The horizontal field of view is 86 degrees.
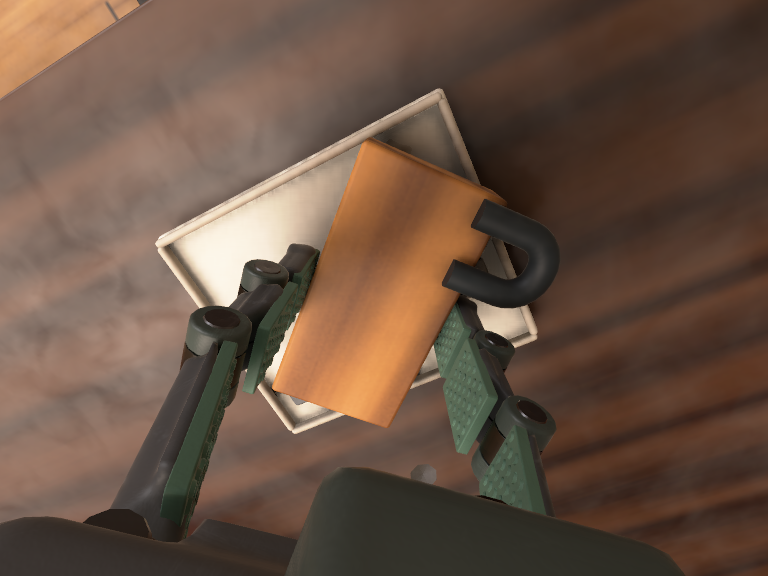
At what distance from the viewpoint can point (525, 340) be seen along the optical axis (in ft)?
0.694

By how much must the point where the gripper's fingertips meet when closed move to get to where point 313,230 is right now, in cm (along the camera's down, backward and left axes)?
(-3.8, -2.6, 3.0)

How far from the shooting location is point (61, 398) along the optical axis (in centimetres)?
25.6

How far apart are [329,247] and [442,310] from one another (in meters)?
0.054

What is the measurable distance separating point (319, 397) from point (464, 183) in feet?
0.379

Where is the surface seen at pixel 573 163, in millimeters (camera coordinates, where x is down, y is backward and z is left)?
(-59, -197, -90)

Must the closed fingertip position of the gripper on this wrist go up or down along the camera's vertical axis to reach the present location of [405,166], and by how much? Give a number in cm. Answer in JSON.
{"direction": "up", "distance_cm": 5.6}

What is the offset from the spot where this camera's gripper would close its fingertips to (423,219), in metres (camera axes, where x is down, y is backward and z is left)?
(-0.038, 0.011, -0.019)

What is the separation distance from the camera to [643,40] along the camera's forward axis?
177 millimetres

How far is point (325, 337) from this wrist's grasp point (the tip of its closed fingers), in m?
0.027

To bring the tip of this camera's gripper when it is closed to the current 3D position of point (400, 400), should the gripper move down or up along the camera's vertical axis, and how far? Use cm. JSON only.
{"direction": "down", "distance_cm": 4.2}

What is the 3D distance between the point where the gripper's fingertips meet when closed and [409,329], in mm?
18

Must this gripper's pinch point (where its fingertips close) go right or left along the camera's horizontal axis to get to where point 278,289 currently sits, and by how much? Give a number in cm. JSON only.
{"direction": "left", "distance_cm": 3.1}

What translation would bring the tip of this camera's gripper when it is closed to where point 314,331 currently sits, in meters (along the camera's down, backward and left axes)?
(0.008, -0.009, 0.027)

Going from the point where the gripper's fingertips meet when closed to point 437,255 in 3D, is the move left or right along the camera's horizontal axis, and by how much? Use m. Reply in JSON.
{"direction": "right", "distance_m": 0.025}

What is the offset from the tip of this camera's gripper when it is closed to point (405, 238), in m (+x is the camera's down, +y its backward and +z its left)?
(-0.031, 0.008, -0.012)

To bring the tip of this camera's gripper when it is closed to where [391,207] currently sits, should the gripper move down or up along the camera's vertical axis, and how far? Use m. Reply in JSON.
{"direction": "up", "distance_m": 0.042}

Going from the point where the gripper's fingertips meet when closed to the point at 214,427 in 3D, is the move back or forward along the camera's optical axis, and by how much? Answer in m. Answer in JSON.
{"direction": "back", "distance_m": 0.085}

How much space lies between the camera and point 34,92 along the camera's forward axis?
18.8 centimetres

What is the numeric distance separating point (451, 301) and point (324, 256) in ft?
0.183
